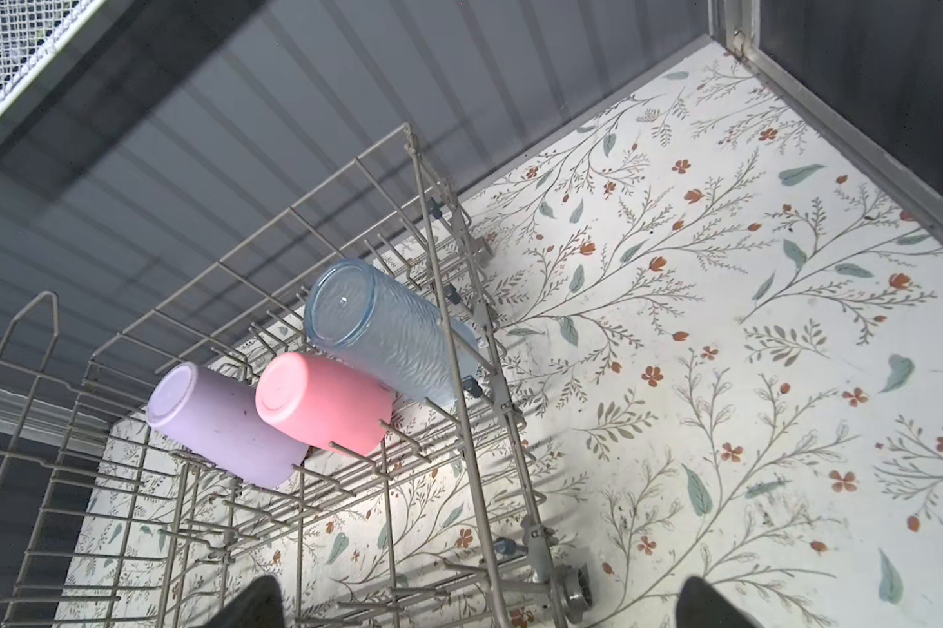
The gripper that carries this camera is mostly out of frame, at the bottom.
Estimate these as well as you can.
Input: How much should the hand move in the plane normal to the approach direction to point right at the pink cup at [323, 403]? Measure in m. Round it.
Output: 0.13 metres to the left, then 0.11 metres down
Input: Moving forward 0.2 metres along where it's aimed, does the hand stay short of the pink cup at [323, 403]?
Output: yes
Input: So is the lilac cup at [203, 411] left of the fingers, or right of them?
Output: left
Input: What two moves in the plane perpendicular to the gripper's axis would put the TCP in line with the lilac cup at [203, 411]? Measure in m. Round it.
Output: 0.24 metres to the left, then 0.13 metres down
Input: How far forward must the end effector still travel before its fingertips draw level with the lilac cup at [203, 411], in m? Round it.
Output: 0.26 metres
